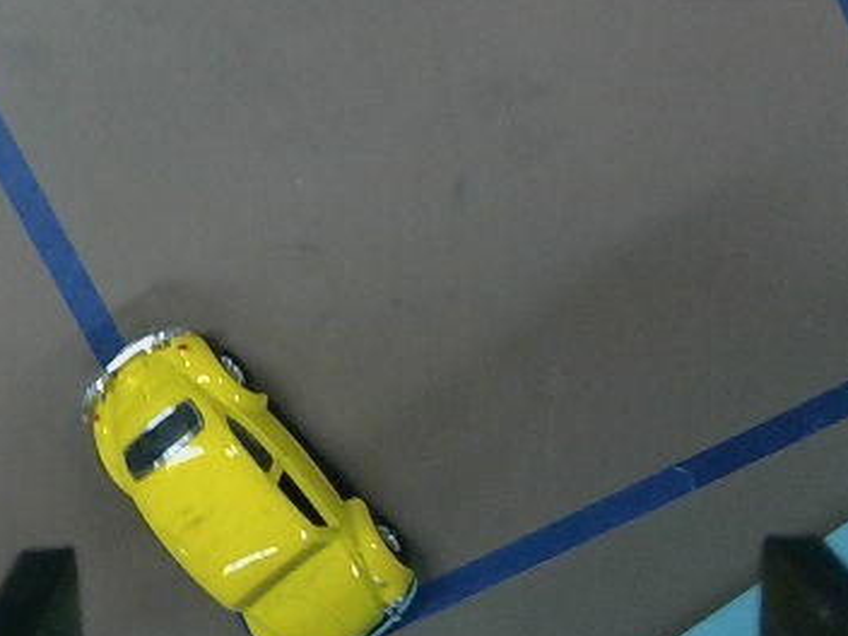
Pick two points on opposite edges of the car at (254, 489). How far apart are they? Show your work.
Actual size ≈ 4.7 cm
Endpoints: (179, 560), (302, 445)
Size in pixels = √((302 − 179)² + (560 − 445)²) = 168 px
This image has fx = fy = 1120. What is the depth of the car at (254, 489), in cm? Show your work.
Distance from the camera = focal length × actual size ÷ size in pixels = 1120 × 4.7 ÷ 168 = 31.3 cm
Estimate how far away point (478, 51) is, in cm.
32.4
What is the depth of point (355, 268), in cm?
33.3
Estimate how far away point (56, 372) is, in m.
0.34
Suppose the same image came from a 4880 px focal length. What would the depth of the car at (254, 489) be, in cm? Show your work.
Distance from the camera = focal length × actual size ÷ size in pixels = 4880 × 4.7 ÷ 168 = 136.5 cm
